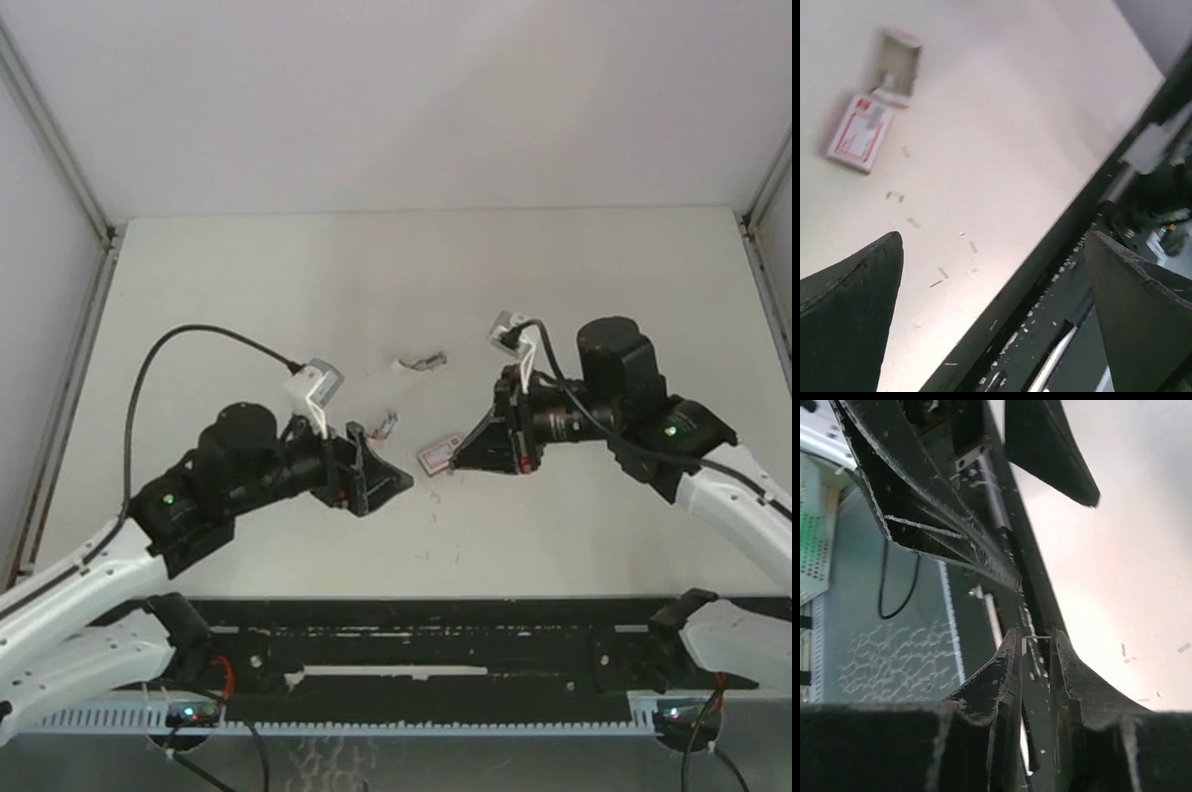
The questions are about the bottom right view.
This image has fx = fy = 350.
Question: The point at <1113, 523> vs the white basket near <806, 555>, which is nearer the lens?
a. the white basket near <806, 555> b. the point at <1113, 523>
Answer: b

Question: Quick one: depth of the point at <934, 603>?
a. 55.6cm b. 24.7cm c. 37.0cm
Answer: a

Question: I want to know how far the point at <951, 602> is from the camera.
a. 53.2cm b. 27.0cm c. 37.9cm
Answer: a

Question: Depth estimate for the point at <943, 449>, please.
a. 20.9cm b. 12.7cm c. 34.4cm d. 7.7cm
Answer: a

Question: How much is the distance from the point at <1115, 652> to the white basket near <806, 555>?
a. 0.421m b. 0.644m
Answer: b

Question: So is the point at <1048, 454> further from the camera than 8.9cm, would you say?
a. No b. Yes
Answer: b

